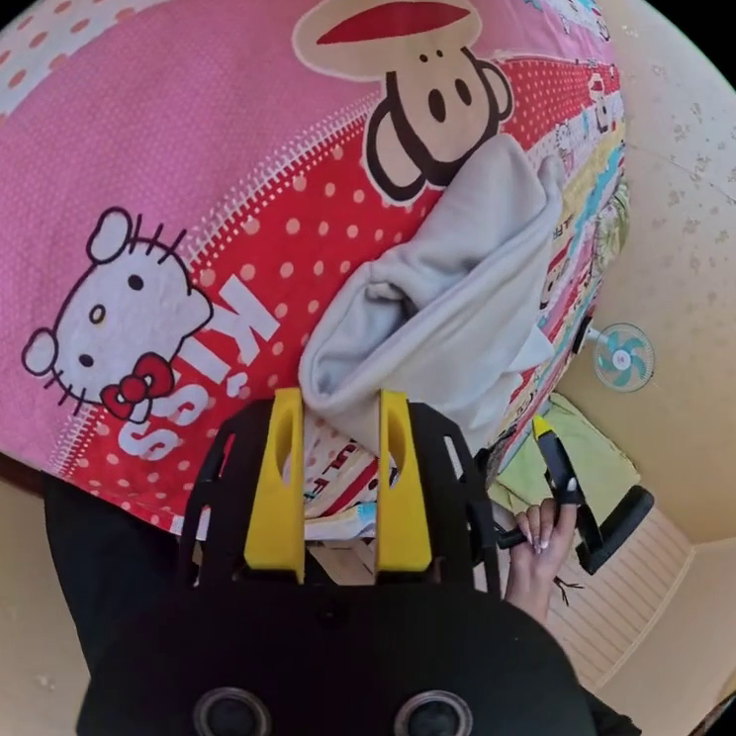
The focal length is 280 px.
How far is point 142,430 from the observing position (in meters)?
0.101

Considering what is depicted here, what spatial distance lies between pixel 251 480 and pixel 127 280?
8.5cm

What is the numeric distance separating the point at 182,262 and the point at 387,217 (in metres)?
0.112

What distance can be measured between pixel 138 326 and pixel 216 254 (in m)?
0.042

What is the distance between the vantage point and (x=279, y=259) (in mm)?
118

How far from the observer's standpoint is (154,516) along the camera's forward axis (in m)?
0.130

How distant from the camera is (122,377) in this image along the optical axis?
86 millimetres

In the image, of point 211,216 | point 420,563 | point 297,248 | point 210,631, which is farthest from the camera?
point 297,248

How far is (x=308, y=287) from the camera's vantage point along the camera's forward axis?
0.135m

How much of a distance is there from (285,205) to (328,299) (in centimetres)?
5.4

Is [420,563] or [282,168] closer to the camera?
[420,563]

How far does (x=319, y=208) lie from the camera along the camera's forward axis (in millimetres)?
120

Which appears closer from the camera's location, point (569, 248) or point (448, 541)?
point (448, 541)

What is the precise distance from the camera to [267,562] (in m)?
0.054

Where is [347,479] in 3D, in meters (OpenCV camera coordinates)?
(-0.018, 0.105, 0.249)

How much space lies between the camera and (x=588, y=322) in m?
1.171

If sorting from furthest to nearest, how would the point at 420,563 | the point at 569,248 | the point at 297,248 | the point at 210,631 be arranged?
the point at 569,248 > the point at 297,248 > the point at 420,563 > the point at 210,631

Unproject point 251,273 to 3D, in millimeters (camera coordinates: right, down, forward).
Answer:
(-50, -42, 112)

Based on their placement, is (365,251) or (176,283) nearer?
(176,283)

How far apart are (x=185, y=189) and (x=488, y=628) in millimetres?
156

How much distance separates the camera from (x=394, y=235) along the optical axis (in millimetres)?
159

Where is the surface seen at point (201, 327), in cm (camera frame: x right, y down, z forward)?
(-7.0, -1.8, 10.5)

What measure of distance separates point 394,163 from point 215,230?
0.106m
